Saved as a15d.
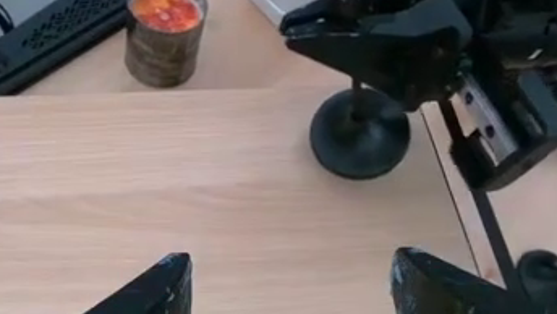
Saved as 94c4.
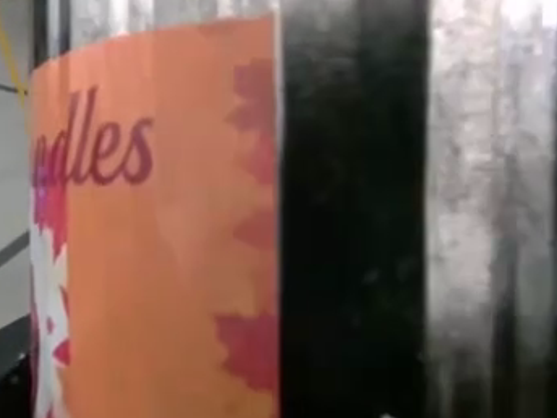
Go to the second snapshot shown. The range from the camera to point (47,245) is 0.057 m.
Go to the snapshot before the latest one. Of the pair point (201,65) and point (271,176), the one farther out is point (201,65).
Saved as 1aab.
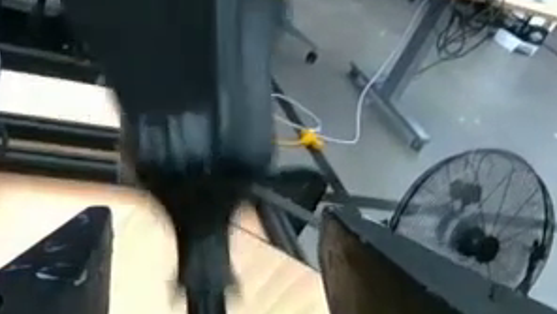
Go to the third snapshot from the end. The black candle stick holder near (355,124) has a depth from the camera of 0.375 m.
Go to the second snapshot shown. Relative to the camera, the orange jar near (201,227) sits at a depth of 0.047 m.
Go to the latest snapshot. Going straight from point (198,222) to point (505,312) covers 0.038 m.
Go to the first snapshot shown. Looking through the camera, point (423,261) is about 0.098 m away.
